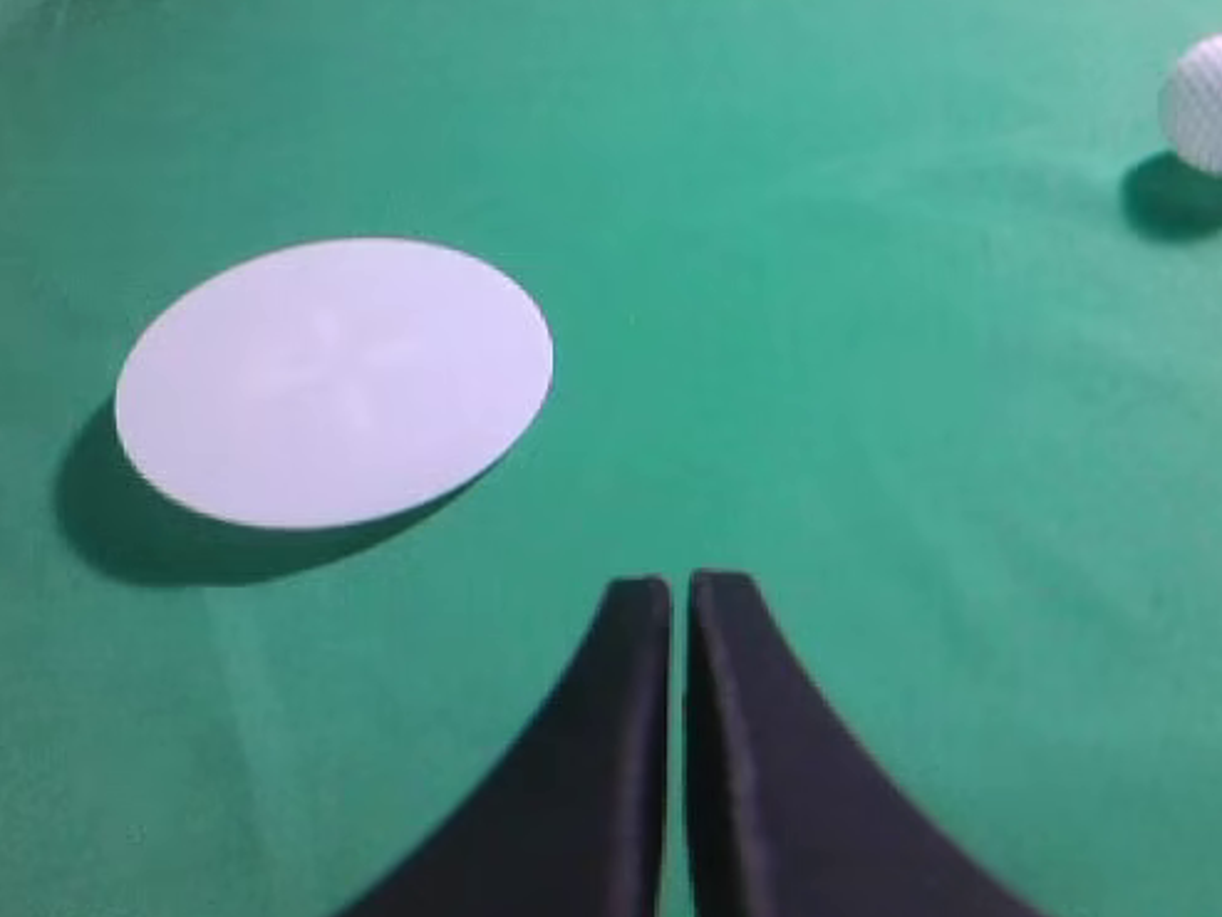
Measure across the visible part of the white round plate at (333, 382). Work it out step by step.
Physical span ~ 11.6 cm
Edges: (115, 414), (552, 352)
Span in pixels = sqrt((552 - 115)**2 + (414 - 352)**2) = 441 px
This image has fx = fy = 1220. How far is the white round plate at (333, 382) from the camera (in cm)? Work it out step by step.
Distance from the camera = focal length * physical span / span in pixels = 1220 * 11.6 / 441 = 32.1 cm
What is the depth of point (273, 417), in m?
0.328
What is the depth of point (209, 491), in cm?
30.5
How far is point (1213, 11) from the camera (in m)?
0.443
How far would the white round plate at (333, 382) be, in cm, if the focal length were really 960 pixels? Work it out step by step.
Distance from the camera = focal length * physical span / span in pixels = 960 * 11.6 / 441 = 25.3 cm
